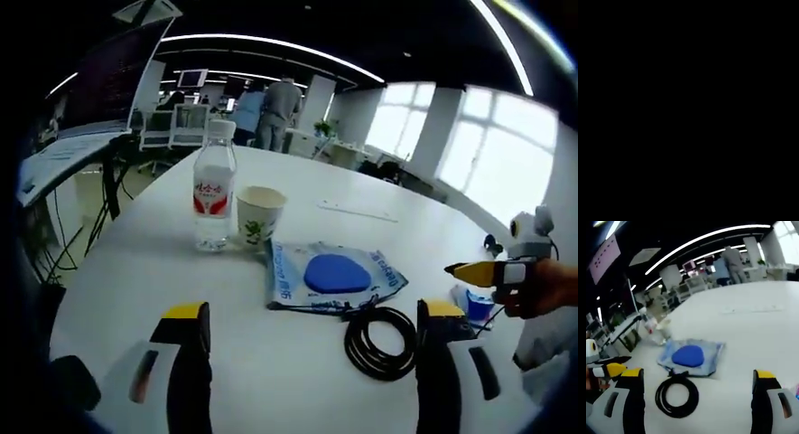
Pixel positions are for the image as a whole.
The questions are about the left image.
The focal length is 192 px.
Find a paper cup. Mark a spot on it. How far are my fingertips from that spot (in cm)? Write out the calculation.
Where the fingertips would meet: at (303, 297), depth ≈ 12.4 cm
Paper cup: at (259, 215), depth ≈ 24.8 cm
Ahead = object depth - fingertip depth = 24.8 - 12.4 = 12.4 cm
Right of the fingertips ≈ -6.0 cm
Down from the fingertips ≈ -6.1 cm
Straight-line distance = √(ahead² + right² + down²) = √(12.4² + (-6.0)² + (-6.1)²) = 15.1 cm
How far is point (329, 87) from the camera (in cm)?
466.7
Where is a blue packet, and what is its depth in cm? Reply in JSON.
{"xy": [332, 273], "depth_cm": 27.4}
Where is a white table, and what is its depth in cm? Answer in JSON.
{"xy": [424, 226], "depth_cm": 65.2}
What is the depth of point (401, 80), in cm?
300.8
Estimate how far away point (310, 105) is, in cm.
485.1
